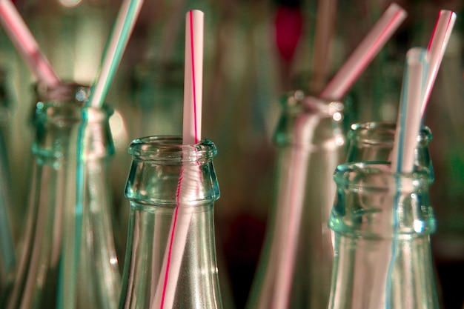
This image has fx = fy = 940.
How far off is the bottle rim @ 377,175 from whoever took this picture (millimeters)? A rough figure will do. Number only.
267

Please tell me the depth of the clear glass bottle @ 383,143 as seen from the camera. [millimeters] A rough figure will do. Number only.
312

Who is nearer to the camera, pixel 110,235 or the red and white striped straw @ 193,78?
red and white striped straw @ 193,78

